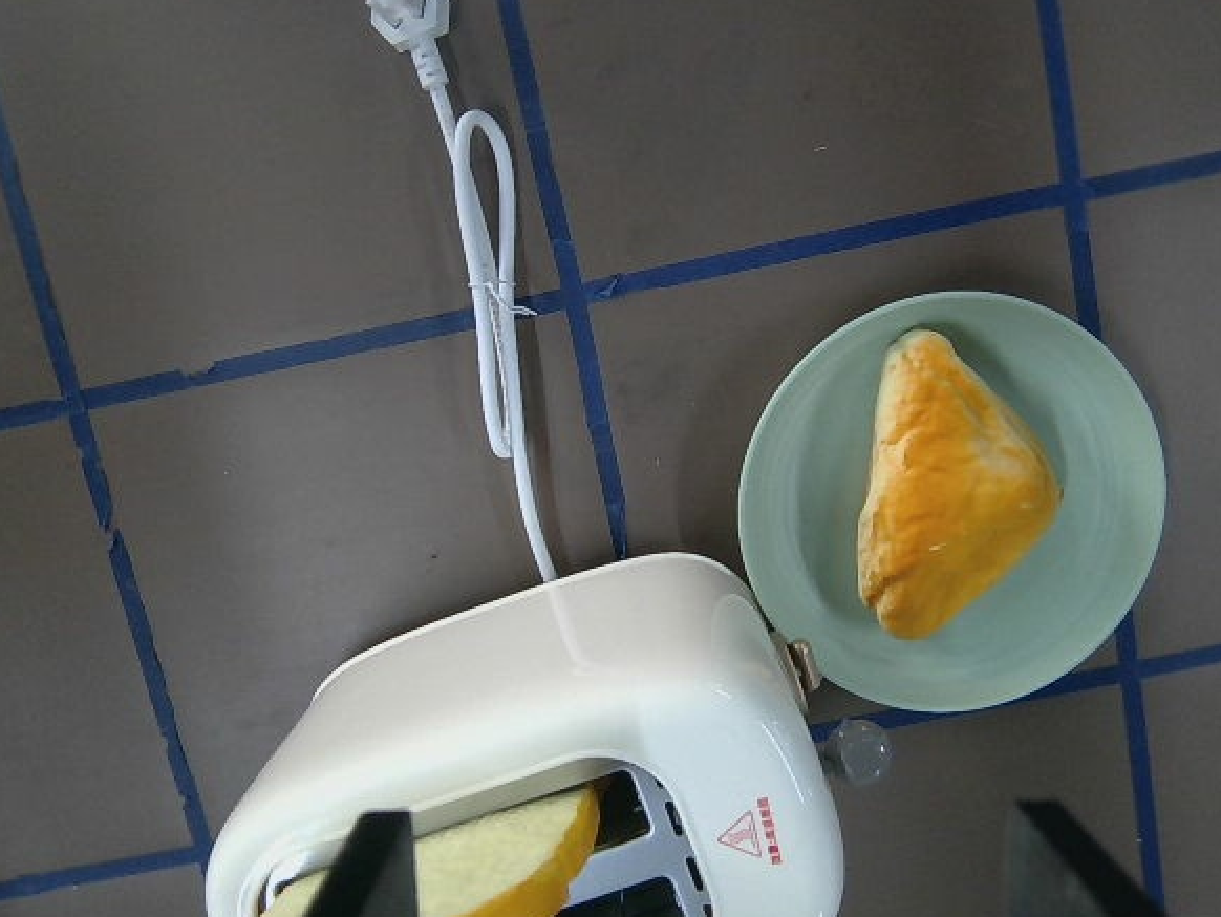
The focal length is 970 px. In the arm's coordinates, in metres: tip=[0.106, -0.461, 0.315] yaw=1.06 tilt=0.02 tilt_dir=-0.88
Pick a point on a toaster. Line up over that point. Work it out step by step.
Toaster: at (638, 674)
Spot straight below the gripper: (662, 523)
Offset right in the picture ≈ -0.012 m
Offset up in the picture ≈ -0.030 m
Picture right, in the arm's axes = (cos(yaw), sin(yaw)) = (cos(1.06), sin(1.06)) = (0.489, 0.872)
Picture up, in the arm's axes = (-sin(yaw), cos(yaw)) = (-0.872, 0.489)
Move = offset right * picture right + offset up * picture up = -0.012 * (0.489, 0.872) + (-0.030) * (-0.872, 0.489) = (0.020, -0.025) m
Goal = tip + move = (0.106, -0.461) + (0.020, -0.025) = (0.126, -0.486) m
Distance to move = sqrt(0.020^2 + (-0.025)^2) = 0.032 m
Lined up to begin with (within 0.02 m)? 0.032 >= 0.02, so no
